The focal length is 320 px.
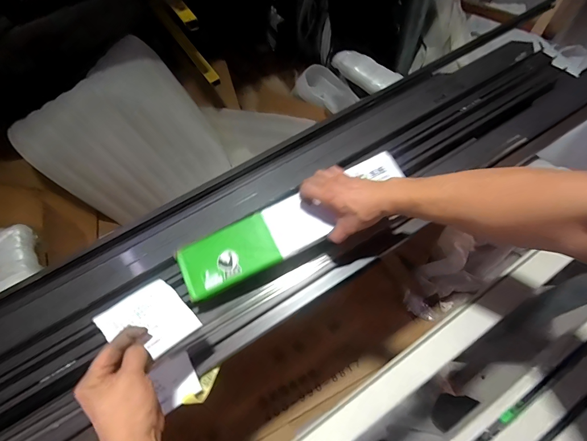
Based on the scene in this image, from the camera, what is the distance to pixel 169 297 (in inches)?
18.44

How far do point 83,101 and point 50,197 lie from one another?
38.3 cm

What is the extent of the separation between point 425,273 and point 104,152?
137.8 cm

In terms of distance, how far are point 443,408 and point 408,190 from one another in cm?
113.9

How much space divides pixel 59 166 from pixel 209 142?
0.532 meters

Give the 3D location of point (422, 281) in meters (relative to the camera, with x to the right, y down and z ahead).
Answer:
(0.563, 0.264, 1.379)

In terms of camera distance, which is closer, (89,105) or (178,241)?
(178,241)

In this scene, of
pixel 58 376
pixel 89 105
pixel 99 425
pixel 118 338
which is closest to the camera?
pixel 99 425

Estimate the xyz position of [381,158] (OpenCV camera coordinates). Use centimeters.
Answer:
(16.1, -11.3, 57.8)

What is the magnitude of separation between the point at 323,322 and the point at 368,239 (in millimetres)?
783

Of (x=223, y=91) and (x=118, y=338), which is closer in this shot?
(x=118, y=338)

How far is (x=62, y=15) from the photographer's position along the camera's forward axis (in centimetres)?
153.9

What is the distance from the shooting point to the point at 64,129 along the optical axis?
1101 millimetres

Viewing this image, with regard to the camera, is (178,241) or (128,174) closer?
(178,241)

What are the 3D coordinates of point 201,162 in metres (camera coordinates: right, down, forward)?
(-0.384, -0.242, 1.316)

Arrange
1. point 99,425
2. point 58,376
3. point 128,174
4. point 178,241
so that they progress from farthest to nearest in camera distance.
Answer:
1. point 128,174
2. point 178,241
3. point 58,376
4. point 99,425

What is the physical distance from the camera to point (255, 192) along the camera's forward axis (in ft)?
2.644

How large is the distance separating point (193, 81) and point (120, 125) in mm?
419

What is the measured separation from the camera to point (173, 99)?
4.043 ft

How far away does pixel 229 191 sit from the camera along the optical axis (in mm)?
791

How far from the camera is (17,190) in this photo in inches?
45.09

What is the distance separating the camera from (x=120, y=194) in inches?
50.01

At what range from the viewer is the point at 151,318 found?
0.437 m
